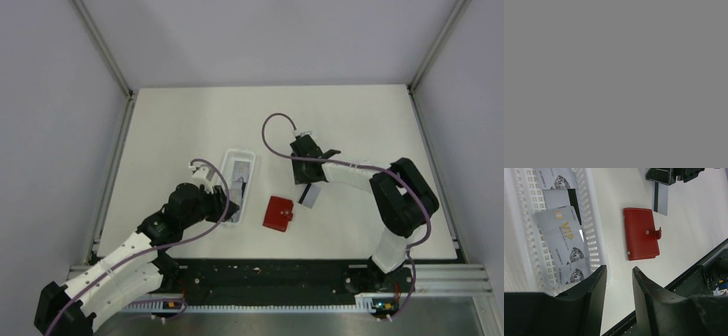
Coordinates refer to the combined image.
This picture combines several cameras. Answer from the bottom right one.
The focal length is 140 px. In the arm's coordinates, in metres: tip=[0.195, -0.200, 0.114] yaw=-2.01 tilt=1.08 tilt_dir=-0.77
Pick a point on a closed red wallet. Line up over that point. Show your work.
Closed red wallet: pixel (640, 232)
Where the gripper would land: (588, 269)
Error right in the picture ≈ 0.103 m
Error up in the picture ≈ 0.075 m
Picture right, in the arm's axes = (cos(yaw), sin(yaw)) = (cos(-2.01), sin(-2.01)) = (-0.425, -0.905)
Picture up, in the arm's axes = (-sin(yaw), cos(yaw)) = (0.905, -0.425)
Move = error right × picture right + error up × picture up = 0.103 × (-0.425, -0.905) + 0.075 × (0.905, -0.425) = (0.024, -0.125) m
Target = tip + move = (0.195, -0.200) + (0.024, -0.125) = (0.219, -0.325) m
Distance to move = √(0.024² + (-0.125)²) = 0.127 m
Lined up before moving (within 0.02 m)? 0.127 ≥ 0.02, so no
